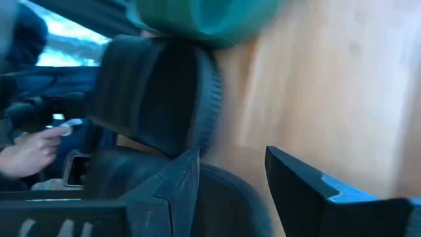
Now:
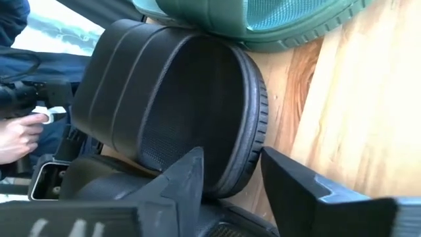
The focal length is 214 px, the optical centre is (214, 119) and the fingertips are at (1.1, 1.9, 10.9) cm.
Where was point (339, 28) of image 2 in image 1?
[269, 25]
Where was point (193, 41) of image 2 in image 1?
[169, 47]
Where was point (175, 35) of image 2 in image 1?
[158, 45]
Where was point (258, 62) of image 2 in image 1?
[219, 56]
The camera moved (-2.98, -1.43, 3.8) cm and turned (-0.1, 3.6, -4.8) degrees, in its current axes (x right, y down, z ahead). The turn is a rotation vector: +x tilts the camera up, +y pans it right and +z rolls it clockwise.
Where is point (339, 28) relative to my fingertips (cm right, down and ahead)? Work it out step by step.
Same point in image 1: (269, 25)
Lens distortion: small
With the camera's turn undone = (269, 25) rotated by (0.1, -3.6, 4.8) degrees = (262, 30)
Shift in x = 262 - 339 = -77 px
Pixels from centre = 262 - 214 = 48 px
Depth = (focal length * move right - pixels from centre * move ahead) / shift = (214 * (-2.98) - 48 * 3.8) / (-77) = (-637.72 - 182.4) / (-77) = -820.12 / (-77) = 10.7 cm
Right of the camera = (x - centre x) * depth / focal length = (339 - 214) * 10.7 / 214 = 6.2 cm
Down from the camera = (y - centre y) * depth / focal length = (28 - 119) * 10.7 / 214 = -4.5 cm
From the fingertips = (right, down, depth) - fingertips = (6.2, -4.5, 10.7) - (1.1, 1.9, 10.9) = (5.1, -6.4, -0.2) cm
Between the fingers? no
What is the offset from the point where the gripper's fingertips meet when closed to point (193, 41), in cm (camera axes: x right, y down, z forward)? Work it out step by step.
Same point in image 1: (169, 47)
Lens distortion: small
With the camera's turn undone = (169, 47) rotated by (0.1, -3.6, 4.8) degrees = (161, 41)
Shift in x = 161 - 193 = -32 px
Pixels from centre = 161 - 214 = -53 px
Depth = (focal length * move right - pixels from centre * move ahead) / shift = (214 * (-2.98) - (-53) * 3.8) / (-32) = (-637.72 - (-201.4)) / (-32) = -436.32 / (-32) = 13.6 cm
Right of the camera = (x - centre x) * depth / focal length = (193 - 214) * 13.6 / 214 = -1.3 cm
Down from the camera = (y - centre y) * depth / focal length = (41 - 119) * 13.6 / 214 = -5.0 cm
From the fingertips = (right, down, depth) - fingertips = (-1.3, -5.0, 13.6) - (1.1, 1.9, 10.9) = (-2.4, -6.9, 2.7) cm
Between the fingers? no
